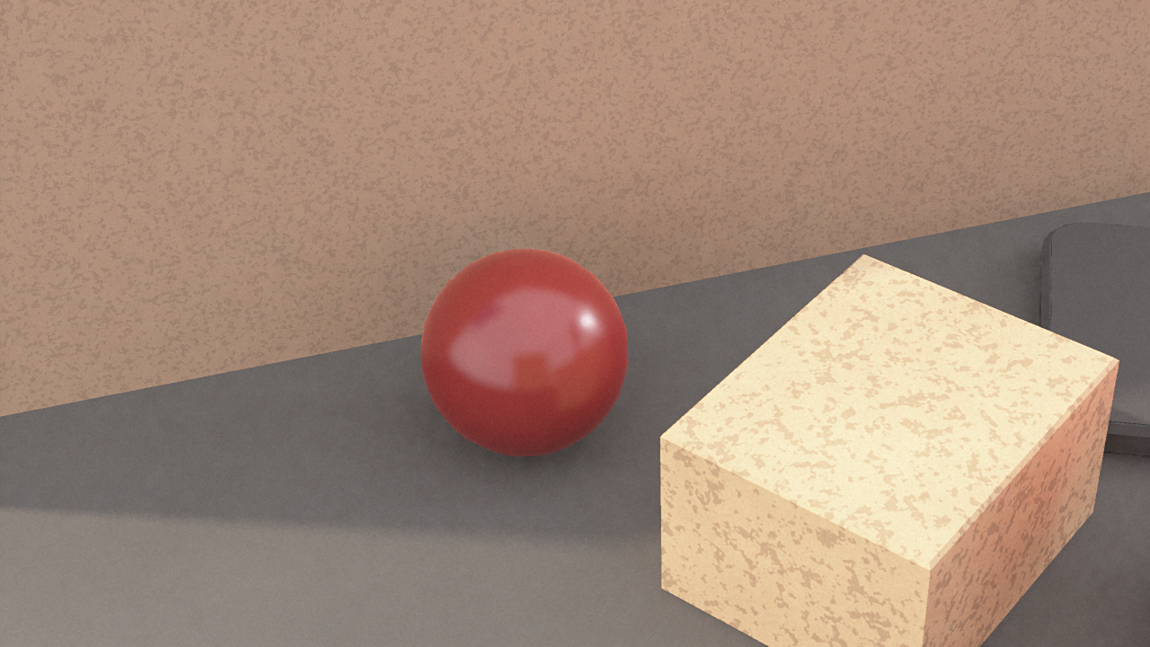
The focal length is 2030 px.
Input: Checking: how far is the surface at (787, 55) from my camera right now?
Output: approx. 439 millimeters
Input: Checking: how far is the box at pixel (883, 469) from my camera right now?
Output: approx. 359 millimeters
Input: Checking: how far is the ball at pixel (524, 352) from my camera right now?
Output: approx. 397 millimeters
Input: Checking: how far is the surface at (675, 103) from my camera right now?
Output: approx. 439 millimeters
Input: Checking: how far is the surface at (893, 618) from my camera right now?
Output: approx. 353 millimeters
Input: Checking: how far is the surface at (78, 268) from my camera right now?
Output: approx. 424 millimeters
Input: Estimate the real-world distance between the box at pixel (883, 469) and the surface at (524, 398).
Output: approx. 77 millimeters
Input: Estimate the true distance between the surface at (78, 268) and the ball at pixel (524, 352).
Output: approx. 99 millimeters
